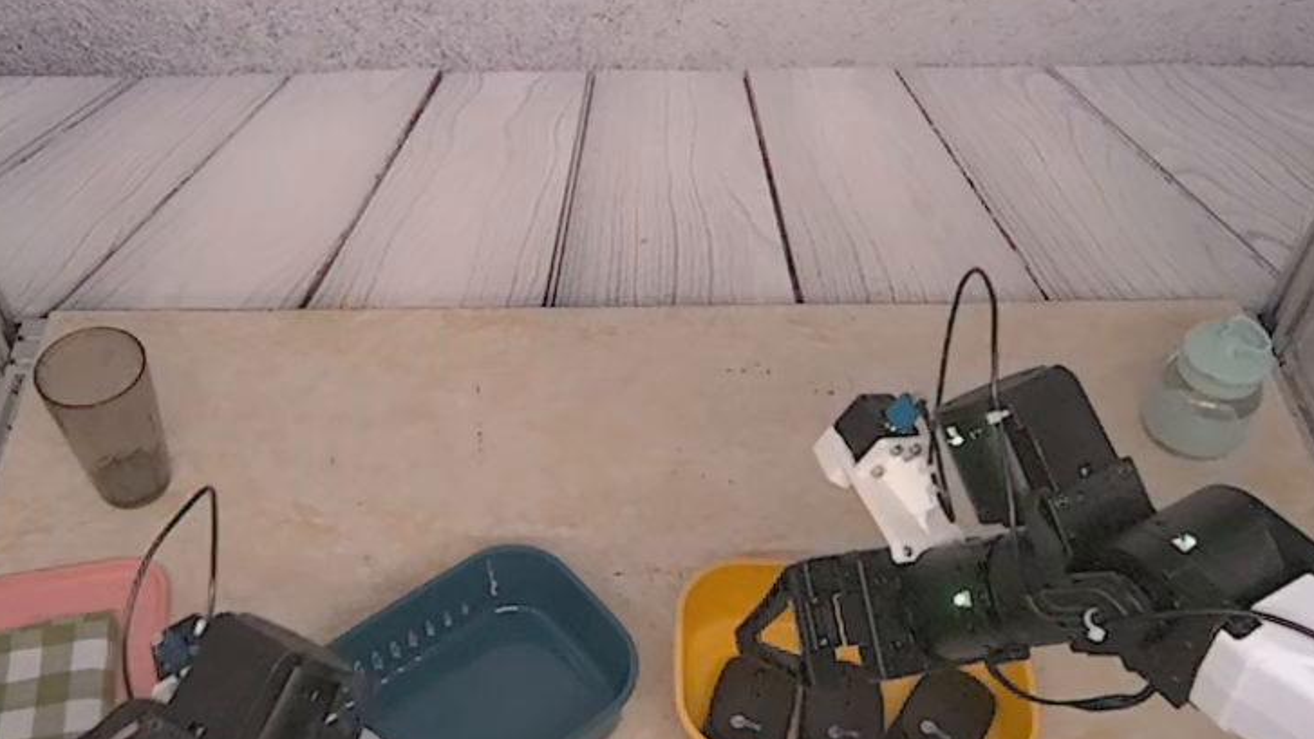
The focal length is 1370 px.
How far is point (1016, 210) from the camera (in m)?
1.196
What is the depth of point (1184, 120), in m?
1.122
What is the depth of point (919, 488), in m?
0.702
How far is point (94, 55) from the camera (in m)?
1.072
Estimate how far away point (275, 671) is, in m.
0.569
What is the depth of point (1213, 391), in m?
1.086
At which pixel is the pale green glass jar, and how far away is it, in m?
(1197, 407), 1.091 m
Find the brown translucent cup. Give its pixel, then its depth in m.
(94, 382), 1.020 m
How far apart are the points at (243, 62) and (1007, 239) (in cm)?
67.6
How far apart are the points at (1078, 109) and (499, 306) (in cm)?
52.5
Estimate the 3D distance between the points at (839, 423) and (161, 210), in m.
0.704
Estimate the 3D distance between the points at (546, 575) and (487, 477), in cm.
17.1
